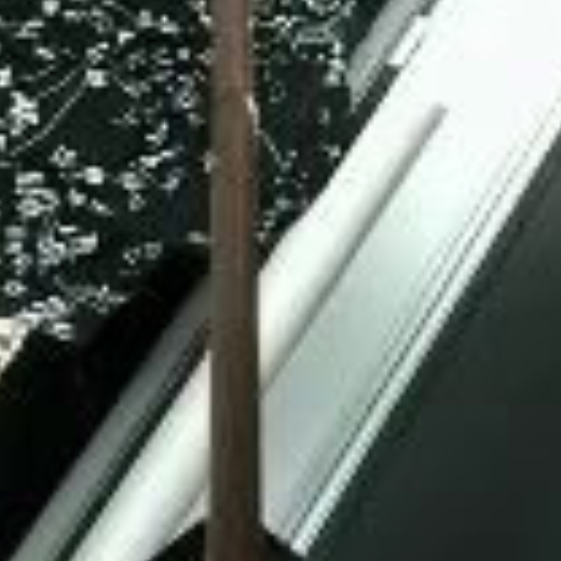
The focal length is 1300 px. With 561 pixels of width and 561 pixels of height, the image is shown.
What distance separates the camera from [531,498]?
0.430 m

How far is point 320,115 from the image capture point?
460mm

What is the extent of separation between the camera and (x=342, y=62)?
1.537ft

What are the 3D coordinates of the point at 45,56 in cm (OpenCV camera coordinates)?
(-8.2, -7.8, 45.1)

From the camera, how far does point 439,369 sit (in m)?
0.438

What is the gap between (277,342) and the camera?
430mm

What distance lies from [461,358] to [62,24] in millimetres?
181

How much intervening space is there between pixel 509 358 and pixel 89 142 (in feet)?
0.529

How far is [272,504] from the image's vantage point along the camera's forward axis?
0.411 metres

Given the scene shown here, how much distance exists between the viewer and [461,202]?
0.460 m

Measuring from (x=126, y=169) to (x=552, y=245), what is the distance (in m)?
0.151

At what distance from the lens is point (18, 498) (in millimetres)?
407

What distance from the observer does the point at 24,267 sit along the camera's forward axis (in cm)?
42.8

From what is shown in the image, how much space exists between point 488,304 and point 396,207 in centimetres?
4.6

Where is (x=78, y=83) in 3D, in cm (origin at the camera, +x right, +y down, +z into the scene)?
(-7.0, -6.8, 45.1)

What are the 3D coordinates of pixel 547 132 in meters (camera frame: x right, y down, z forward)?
(0.095, -0.053, 0.474)

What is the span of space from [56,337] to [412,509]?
12.9cm

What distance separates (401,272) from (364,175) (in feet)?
0.122
